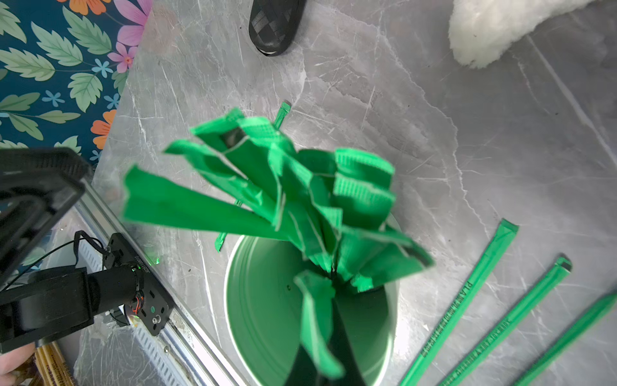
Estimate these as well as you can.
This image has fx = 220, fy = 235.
- The point at [348, 110] or the point at [99, 138]: which one is farther away from the camera?
- Farther: the point at [99, 138]
- the point at [146, 289] or the point at [392, 43] nearer to camera
- Closer: the point at [392, 43]
- Please report the distance between the lens and the point at [466, 93]. A rough figure will do.
- Around 22 cm.
- Pick the nearer of the point at [130, 108] and the point at [185, 242].
- The point at [185, 242] is nearer the lens.
- How far off is the point at [348, 110] from the point at [99, 138]? A rough figure will do.
- It comes to 62 cm.
- distance the point at [466, 93] and the point at [392, 43]
A rough figure will do.
- About 10 cm apart.
